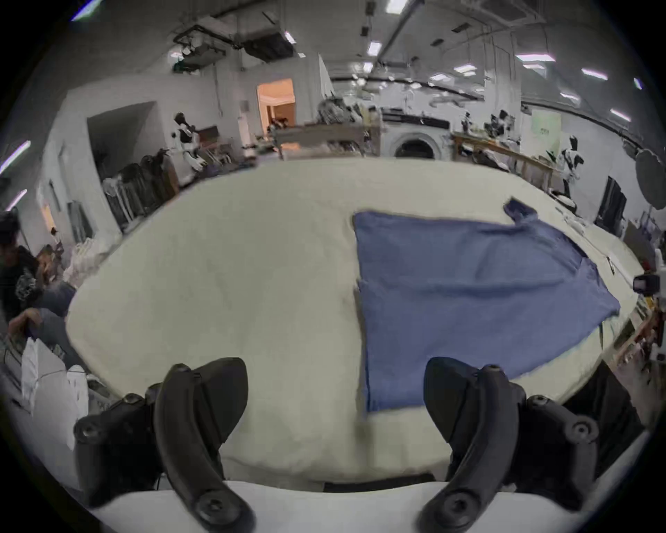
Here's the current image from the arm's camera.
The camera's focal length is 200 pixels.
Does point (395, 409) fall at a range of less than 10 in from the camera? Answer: yes
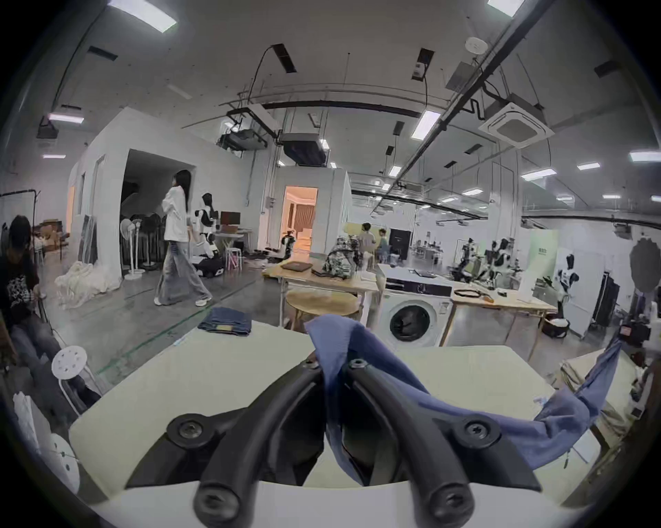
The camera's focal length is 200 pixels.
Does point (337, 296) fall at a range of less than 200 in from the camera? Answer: yes
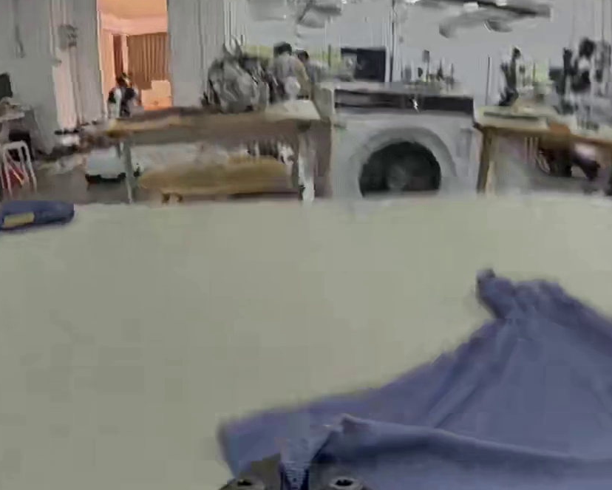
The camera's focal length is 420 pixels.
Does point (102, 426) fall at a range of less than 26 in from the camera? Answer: yes
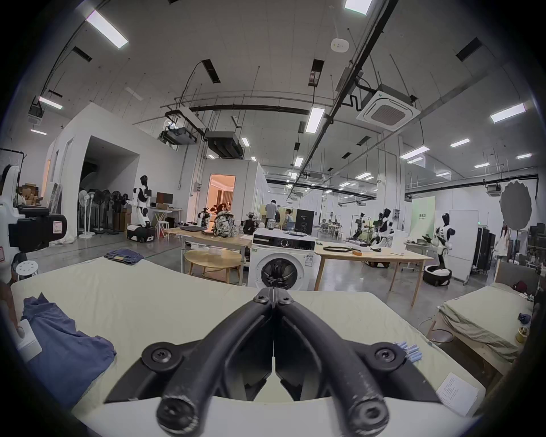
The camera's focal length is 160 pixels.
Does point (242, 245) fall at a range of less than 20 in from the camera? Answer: no
